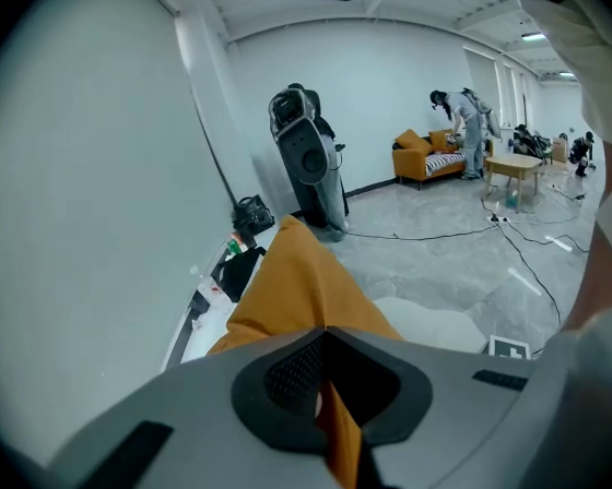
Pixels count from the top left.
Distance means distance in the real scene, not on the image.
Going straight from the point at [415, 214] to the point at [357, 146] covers 132.5 centimeters.
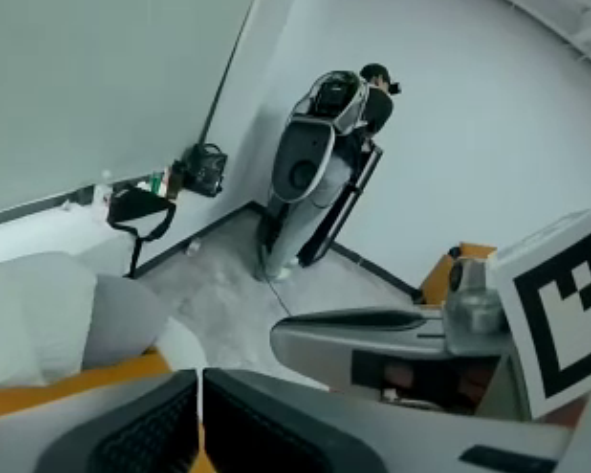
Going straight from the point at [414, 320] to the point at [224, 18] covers 163.2 centimeters.
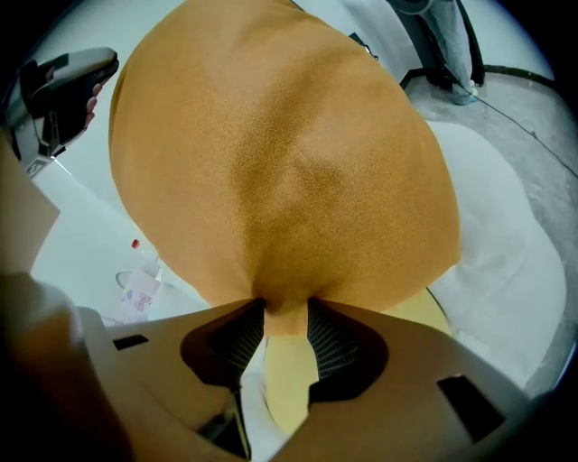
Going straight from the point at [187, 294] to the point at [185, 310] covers 4.0 centimeters.
